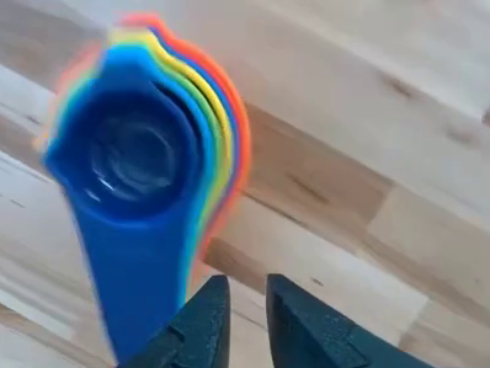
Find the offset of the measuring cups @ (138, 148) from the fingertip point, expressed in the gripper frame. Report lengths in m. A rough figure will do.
left: 0.04m; up: 0.03m; forward: 0.06m
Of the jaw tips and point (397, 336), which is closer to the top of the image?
the jaw tips
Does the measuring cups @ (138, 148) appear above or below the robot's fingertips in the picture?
above
